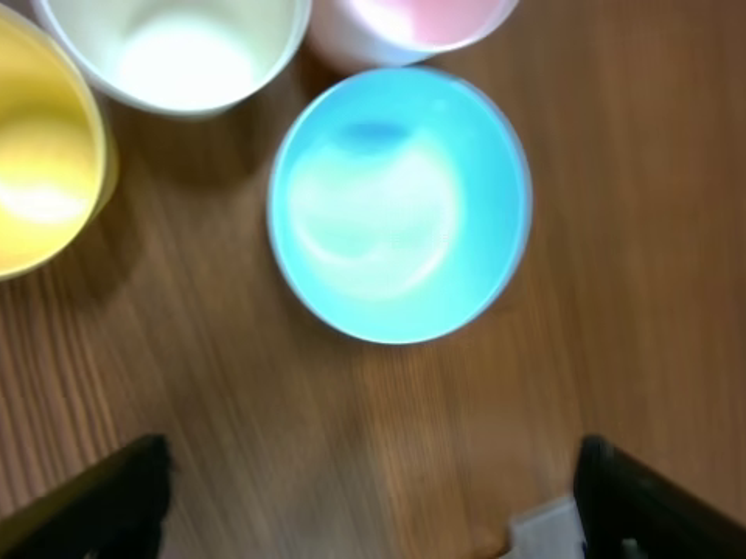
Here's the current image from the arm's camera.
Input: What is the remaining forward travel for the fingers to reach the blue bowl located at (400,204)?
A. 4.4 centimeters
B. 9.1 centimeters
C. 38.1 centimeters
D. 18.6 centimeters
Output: D
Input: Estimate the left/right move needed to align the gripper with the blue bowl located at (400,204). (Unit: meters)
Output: 0.013 meters right
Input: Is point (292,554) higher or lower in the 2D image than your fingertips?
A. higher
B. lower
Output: B
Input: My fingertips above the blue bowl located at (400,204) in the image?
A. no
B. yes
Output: A
